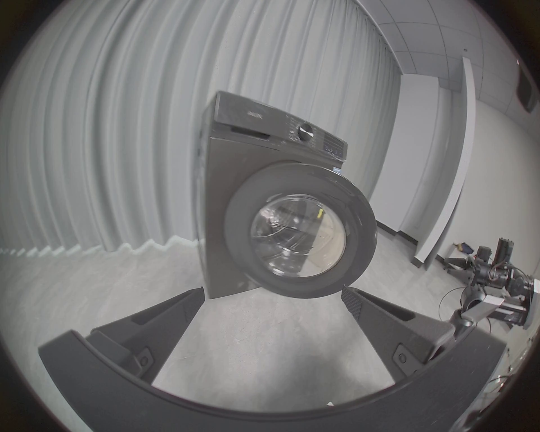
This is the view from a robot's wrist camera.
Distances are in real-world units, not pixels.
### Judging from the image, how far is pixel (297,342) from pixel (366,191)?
233.8 centimeters

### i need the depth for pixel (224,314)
59.1 centimeters

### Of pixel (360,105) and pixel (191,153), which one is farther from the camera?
Pixel (360,105)

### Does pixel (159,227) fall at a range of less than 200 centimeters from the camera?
Yes

